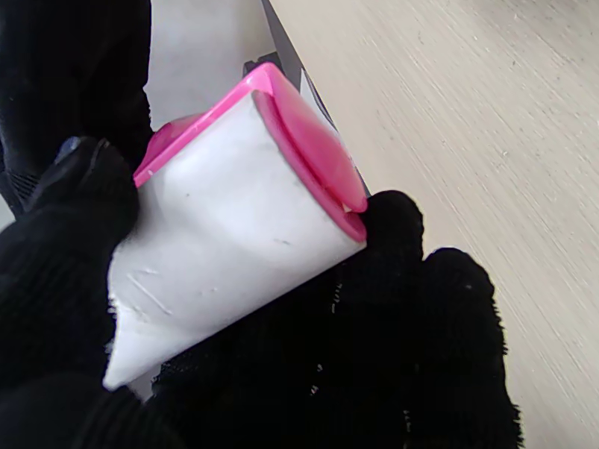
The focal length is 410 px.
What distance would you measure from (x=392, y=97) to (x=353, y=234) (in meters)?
0.332

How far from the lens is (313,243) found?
94 millimetres

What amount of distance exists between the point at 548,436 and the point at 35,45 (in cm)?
41.1

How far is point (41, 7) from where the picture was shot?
0.414ft

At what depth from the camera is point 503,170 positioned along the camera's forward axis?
0.954ft

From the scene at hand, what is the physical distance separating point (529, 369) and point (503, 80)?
0.211 meters

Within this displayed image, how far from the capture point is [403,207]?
0.367ft

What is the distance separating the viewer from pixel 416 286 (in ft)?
0.353

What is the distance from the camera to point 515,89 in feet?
0.857

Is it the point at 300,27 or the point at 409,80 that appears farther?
the point at 300,27

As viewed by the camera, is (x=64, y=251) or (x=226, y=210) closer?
(x=64, y=251)

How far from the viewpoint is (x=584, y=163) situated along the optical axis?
0.766 feet

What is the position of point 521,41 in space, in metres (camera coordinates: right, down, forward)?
(0.116, -0.098, 0.246)

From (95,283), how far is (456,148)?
1.021ft

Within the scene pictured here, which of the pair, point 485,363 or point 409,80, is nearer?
point 485,363

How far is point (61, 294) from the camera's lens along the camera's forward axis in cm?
6.1

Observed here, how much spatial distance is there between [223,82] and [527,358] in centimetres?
64.1

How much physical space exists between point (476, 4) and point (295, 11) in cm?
36.4

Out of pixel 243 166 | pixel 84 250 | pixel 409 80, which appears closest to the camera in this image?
pixel 84 250

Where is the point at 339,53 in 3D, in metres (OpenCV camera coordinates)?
(0.042, -0.193, 0.482)

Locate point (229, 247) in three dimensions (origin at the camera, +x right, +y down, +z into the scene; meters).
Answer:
(-0.017, 0.005, 0.094)

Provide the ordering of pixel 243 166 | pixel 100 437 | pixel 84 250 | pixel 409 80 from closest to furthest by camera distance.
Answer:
pixel 100 437
pixel 84 250
pixel 243 166
pixel 409 80

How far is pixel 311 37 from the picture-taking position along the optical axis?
55.0 cm
